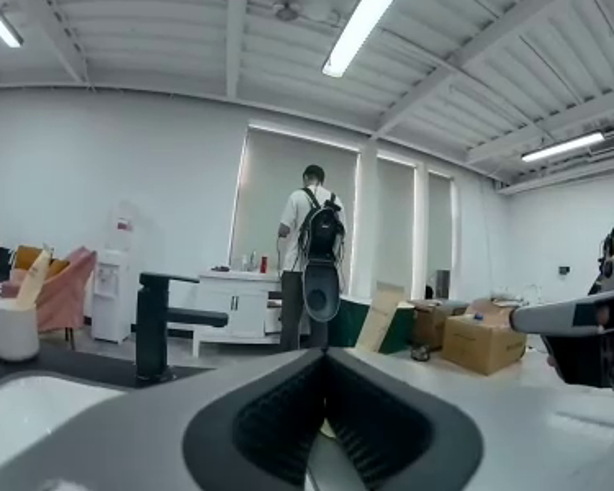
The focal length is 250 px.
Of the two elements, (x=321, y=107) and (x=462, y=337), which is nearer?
(x=462, y=337)

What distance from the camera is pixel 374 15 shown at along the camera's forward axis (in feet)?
4.030

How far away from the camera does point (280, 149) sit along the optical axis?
3.126 meters

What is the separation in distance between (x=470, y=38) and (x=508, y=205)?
14.050 feet

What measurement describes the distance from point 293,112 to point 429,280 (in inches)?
131.80

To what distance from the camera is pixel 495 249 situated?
164.29 inches

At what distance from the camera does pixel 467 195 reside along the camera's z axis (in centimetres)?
399.2

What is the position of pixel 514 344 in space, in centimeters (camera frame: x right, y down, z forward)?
(218.6, 109.9, 203.8)

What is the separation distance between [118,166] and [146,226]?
2.666 feet

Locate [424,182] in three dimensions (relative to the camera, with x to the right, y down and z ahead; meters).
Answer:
(1.923, -1.027, 3.686)

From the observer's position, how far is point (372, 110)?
9.785 ft

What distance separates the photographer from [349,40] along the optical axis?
1.495 m

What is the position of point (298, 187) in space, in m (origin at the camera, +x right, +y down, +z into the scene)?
(-0.113, -0.766, 3.191)

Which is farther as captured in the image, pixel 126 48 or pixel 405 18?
pixel 126 48

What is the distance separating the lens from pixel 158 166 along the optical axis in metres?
2.596

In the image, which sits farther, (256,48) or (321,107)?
(321,107)

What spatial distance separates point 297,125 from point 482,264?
161.11 inches

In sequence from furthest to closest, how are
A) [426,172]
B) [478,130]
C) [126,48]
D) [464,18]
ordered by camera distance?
[426,172], [478,130], [126,48], [464,18]

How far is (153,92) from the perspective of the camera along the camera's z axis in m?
2.552

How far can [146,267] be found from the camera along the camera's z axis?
2524 millimetres

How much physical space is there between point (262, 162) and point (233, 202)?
647mm

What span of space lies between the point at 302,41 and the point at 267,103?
92.9cm

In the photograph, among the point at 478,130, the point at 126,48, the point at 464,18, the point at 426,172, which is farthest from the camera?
the point at 426,172
